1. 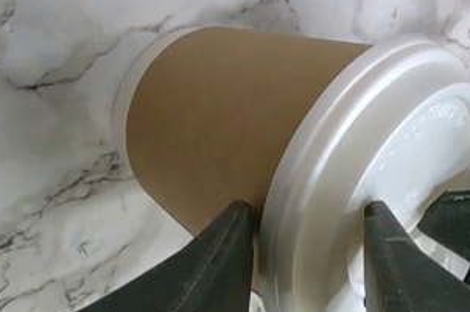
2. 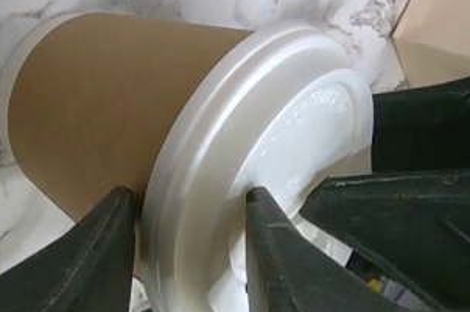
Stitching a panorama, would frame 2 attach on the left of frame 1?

no

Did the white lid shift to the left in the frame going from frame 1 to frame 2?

yes

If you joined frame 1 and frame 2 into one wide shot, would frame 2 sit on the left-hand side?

no

